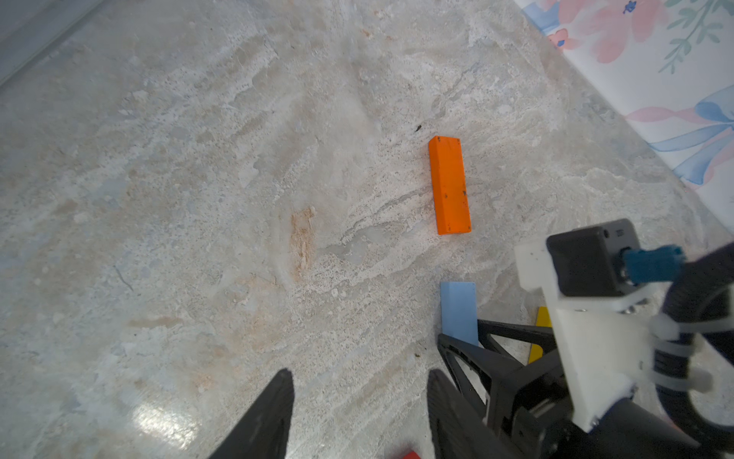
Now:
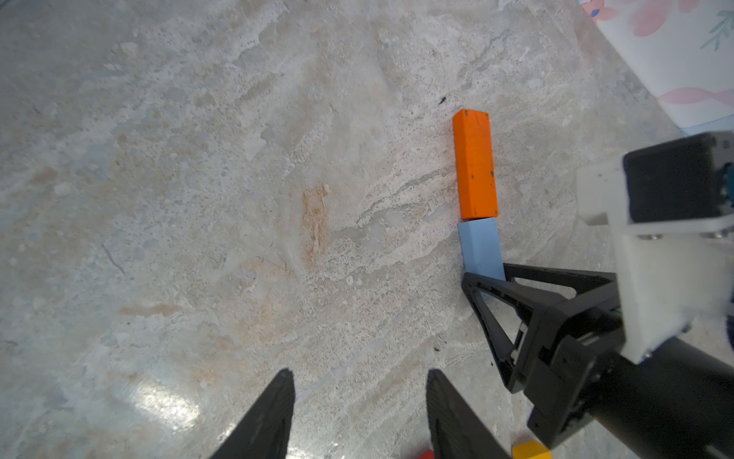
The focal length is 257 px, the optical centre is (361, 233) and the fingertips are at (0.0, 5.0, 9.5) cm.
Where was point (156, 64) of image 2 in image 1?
[163, 108]
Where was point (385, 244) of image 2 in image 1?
[367, 259]
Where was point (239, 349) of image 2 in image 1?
[233, 357]
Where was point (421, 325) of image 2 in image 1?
[402, 333]
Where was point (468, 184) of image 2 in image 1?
[442, 203]
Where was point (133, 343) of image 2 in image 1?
[139, 352]
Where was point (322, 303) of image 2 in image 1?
[309, 314]
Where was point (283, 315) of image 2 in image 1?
[274, 325]
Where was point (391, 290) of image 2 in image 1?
[373, 301]
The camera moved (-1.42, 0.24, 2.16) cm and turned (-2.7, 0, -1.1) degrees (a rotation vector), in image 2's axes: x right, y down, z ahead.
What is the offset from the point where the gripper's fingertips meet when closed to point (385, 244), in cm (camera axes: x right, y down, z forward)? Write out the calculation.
Match in image 1: (367, 259)
Lens distortion: small
With the camera's turn undone = (367, 259) rotated by (2.7, 0, 1.1) degrees = (367, 247)
Parallax in x = 367 - 385 = -18 px
Pixels from centre = 367 - 361 = 6 px
Depth = (focal length * move right - pixels from centre * move ahead) / parallax = (257 * (-1.42) - 6 * 2.16) / (-18) = (-364.94 - 12.96) / (-18) = -377.9 / (-18) = 21.0 cm
Right of the camera = (x - centre x) * depth / focal length = (385 - 361) * 21.0 / 257 = 2.0 cm
Down from the camera = (y - centre y) * depth / focal length = (244 - 233) * 21.0 / 257 = 0.9 cm
Offset = (right, down, depth) - fingertips = (2.0, 0.9, 21.0) - (0.0, 5.0, 9.5) = (2.0, -4.1, 11.5) cm
Would the fingertips close on that exact spot? no
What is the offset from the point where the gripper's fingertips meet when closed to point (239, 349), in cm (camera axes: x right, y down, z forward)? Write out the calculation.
Match in image 1: (233, 357)
Lens distortion: small
With the camera's turn undone = (233, 357) rotated by (2.7, 0, 1.1) degrees = (233, 340)
Parallax in y = 340 - 349 = -9 px, too small to triangulate
Depth ~ 16.2 cm
Right of the camera ~ -7.7 cm
Down from the camera ~ 6.9 cm
Offset = (right, down, depth) - fingertips = (-7.7, 6.9, 16.2) - (0.0, 5.0, 9.5) = (-7.7, 1.9, 6.7) cm
Would the fingertips close on that exact spot? no
